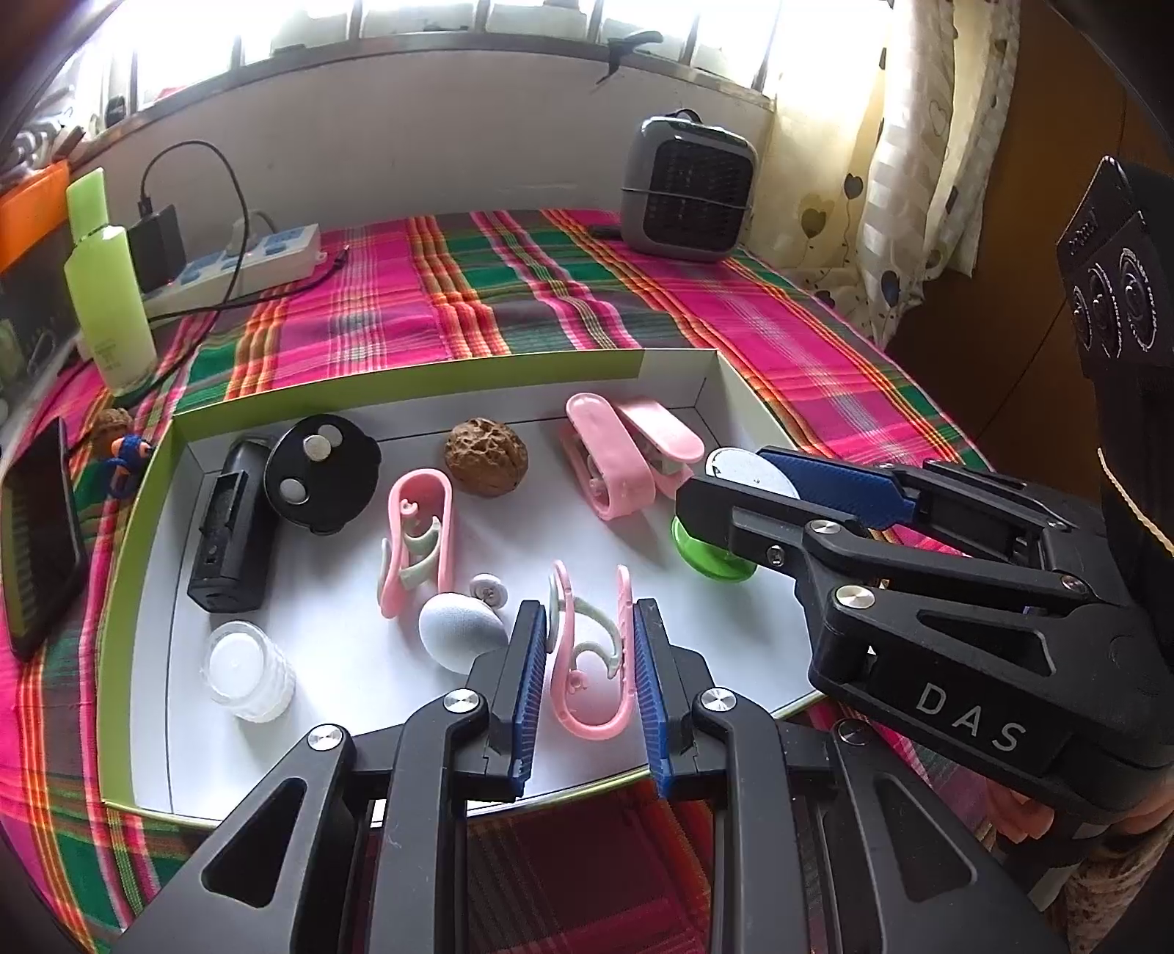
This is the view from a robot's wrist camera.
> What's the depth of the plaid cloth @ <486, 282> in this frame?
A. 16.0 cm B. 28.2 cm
B. 28.2 cm
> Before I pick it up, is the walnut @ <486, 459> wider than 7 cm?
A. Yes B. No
B. No
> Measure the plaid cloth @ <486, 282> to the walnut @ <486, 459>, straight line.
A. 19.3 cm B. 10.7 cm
A. 19.3 cm
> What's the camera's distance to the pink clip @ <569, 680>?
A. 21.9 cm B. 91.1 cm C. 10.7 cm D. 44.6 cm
C. 10.7 cm
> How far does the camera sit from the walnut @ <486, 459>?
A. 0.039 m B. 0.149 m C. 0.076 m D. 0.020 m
B. 0.149 m
